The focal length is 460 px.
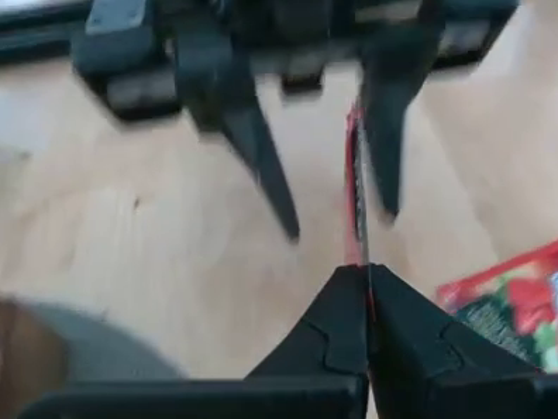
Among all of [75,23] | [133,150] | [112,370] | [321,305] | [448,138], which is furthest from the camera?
[75,23]

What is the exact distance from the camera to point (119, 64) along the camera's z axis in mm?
173

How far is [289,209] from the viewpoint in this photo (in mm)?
175

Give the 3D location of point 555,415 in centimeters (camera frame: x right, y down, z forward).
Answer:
(2.2, 1.6, 3.5)

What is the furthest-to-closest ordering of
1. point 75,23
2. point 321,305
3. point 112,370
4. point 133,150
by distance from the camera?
point 75,23
point 133,150
point 112,370
point 321,305

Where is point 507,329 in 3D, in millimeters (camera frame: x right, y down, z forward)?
(107, 56, 205)

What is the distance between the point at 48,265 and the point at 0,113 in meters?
0.182

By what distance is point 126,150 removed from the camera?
0.334m

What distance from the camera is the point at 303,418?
0.036 metres

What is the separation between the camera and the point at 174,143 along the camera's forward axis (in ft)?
1.084

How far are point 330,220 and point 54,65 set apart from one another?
312 mm

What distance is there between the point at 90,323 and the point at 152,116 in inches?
4.46

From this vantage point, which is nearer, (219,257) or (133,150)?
(219,257)

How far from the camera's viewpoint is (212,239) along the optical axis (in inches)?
10.68

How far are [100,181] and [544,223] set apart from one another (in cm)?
27.8

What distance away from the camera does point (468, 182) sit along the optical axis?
26.7 cm

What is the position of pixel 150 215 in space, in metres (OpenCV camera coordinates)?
(-0.079, 0.003, 0.290)

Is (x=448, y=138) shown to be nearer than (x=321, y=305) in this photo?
No

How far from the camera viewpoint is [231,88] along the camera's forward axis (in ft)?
0.566

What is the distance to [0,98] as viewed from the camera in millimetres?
402

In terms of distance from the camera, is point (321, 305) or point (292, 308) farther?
point (292, 308)

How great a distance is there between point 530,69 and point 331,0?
221 mm

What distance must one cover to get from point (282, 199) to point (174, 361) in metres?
0.107
